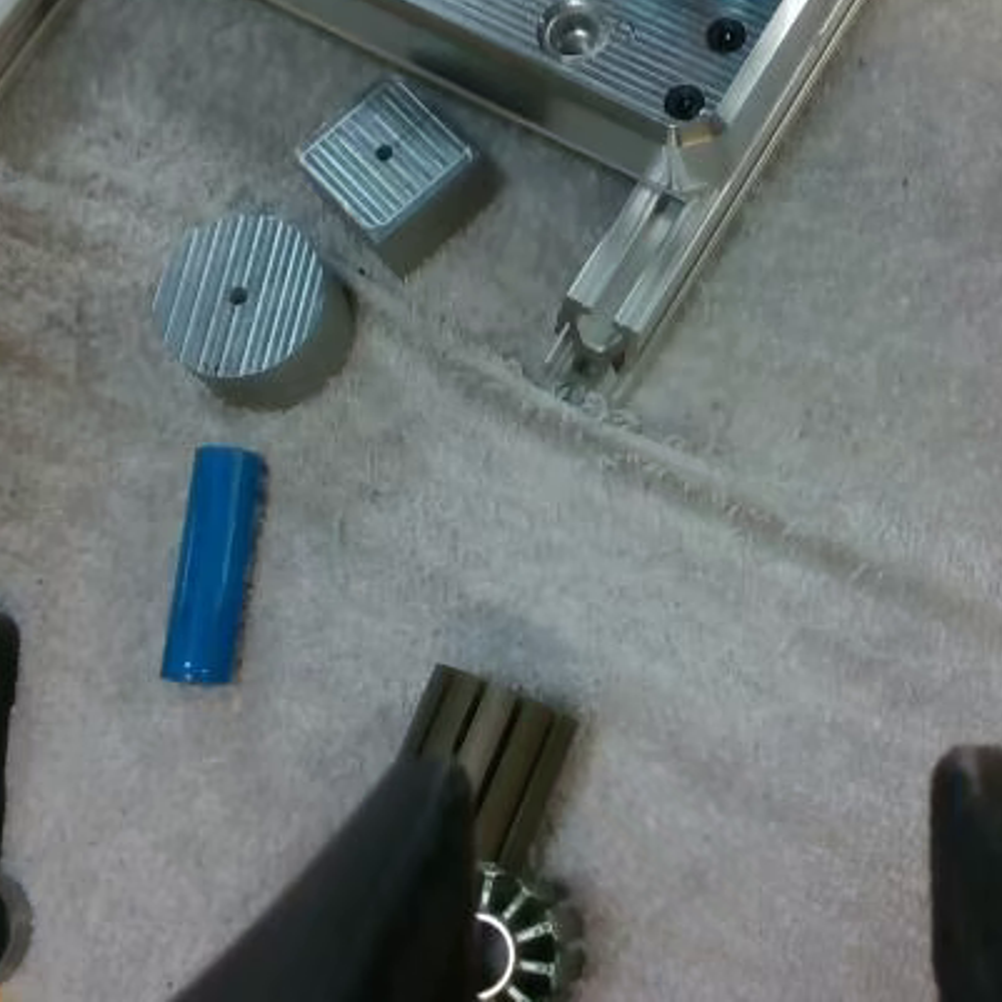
Is the grey ribbed disc at (248, 308) more than 2 centimetres in width? Yes or no?
yes
I'm about to grab the cylinder at (228, 476). How wide is it (centimetres)?
1.9 centimetres
What's the span of the cylinder at (228, 476) along its longest direction (centimetres)?
6.4 centimetres
